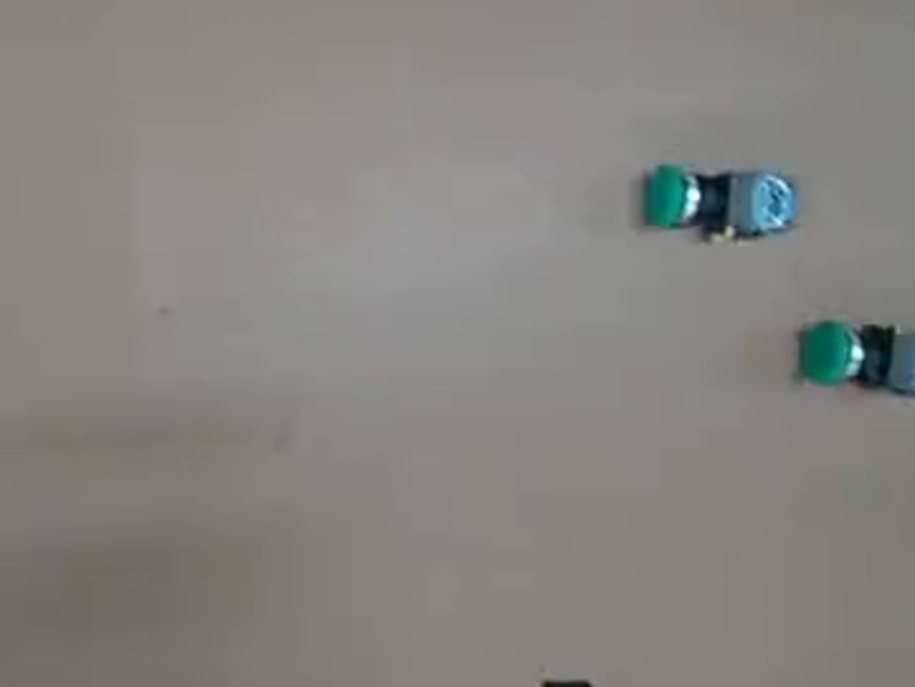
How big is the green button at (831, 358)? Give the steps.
True size ≈ 3.9 cm
Opposite edges: (831, 320), (831, 384)
Size in the image = 384 − 320 = 64 px
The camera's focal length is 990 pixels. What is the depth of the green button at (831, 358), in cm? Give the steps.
Depth = focal length × true size / size in the image = 990 × 3.9 / 64 = 60.3 cm
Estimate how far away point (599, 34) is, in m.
0.59
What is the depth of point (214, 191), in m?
0.58
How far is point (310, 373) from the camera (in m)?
0.59
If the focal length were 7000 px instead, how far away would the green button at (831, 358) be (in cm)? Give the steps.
Depth = focal length × true size / size in the image = 7000 × 3.9 / 64 = 426.6 cm
